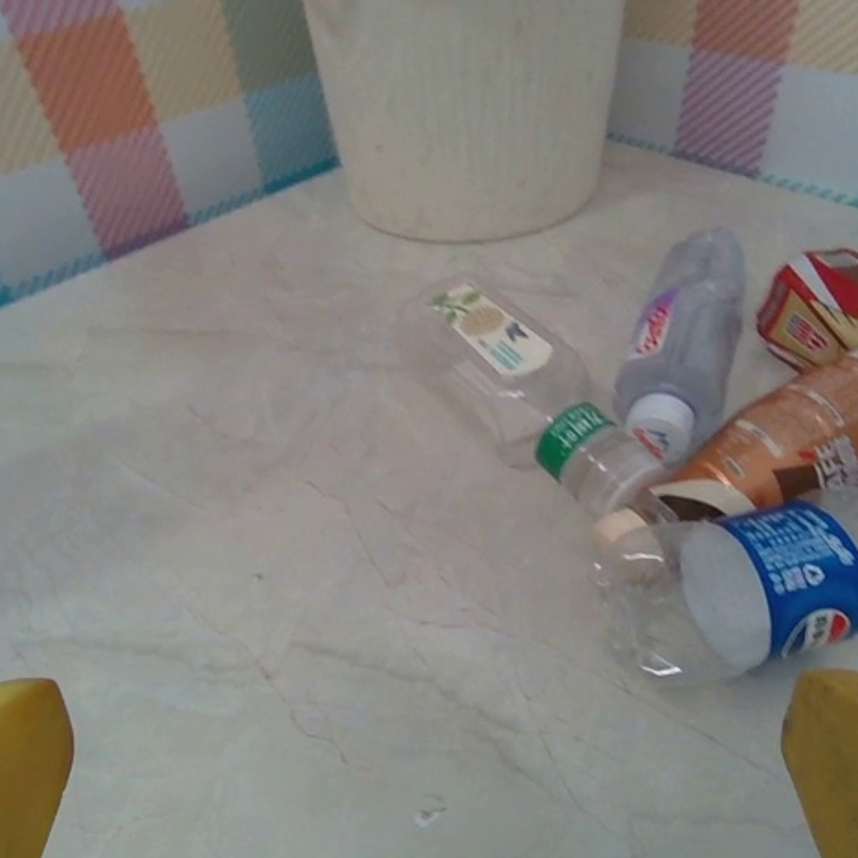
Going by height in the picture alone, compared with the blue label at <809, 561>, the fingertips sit lower.
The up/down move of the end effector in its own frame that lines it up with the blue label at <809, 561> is 7.9cm down.
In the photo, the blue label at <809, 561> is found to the right of the gripper.
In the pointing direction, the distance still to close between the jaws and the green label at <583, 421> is 24.3cm.
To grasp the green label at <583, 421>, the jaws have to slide right.
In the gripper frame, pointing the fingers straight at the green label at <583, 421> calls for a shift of 7.7cm to the right and 6.9cm down.
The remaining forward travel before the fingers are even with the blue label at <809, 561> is 14.5cm.
